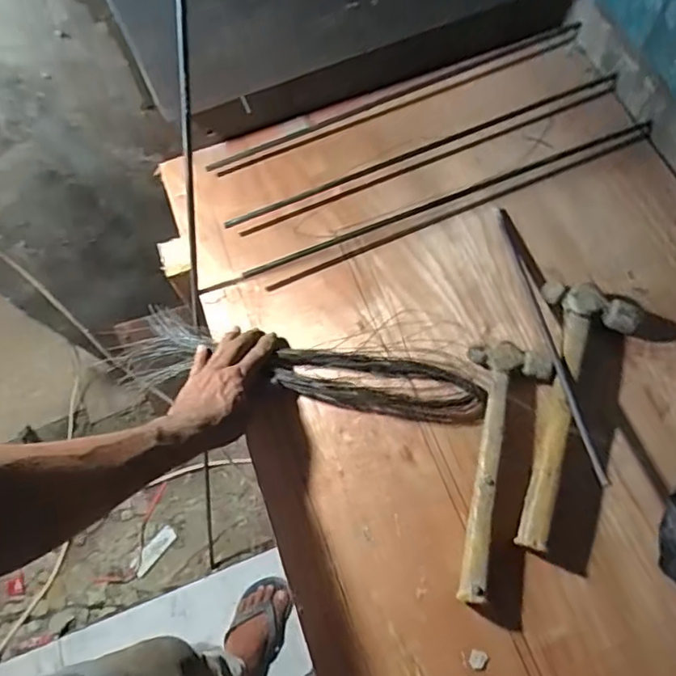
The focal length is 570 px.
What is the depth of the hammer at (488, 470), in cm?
61.3
